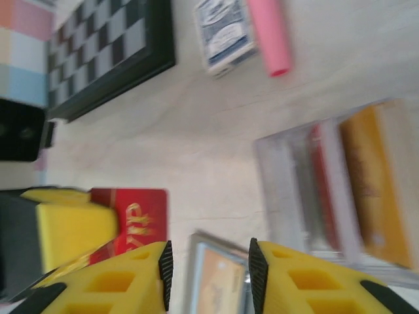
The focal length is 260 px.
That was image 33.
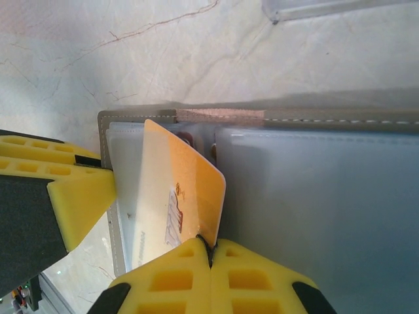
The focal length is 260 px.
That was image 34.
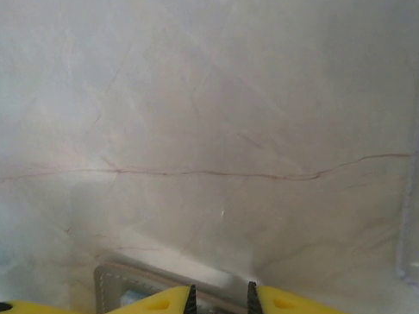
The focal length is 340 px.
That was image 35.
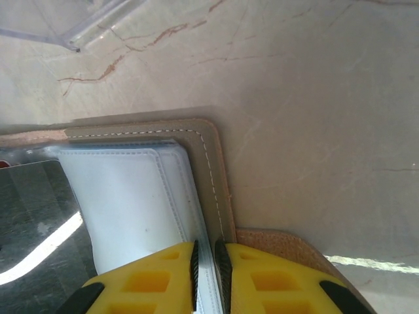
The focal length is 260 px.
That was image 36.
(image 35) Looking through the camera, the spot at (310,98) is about 76 mm away.
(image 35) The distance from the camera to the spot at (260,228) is 92 mm.
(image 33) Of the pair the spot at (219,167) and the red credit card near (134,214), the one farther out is the spot at (219,167).
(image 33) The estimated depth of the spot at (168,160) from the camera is 350 mm.
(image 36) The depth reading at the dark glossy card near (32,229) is 109 mm.
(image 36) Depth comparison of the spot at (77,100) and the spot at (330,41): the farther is the spot at (77,100).
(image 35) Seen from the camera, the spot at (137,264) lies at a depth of 116 mm.
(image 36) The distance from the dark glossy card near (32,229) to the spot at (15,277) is 25 mm.
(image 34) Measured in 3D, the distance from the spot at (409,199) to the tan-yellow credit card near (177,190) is 74 mm.
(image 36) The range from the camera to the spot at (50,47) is 83 mm.
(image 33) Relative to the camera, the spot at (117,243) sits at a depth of 143 mm.
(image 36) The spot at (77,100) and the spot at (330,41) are 80 mm apart.
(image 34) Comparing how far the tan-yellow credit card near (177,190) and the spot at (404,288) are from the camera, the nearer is the spot at (404,288).
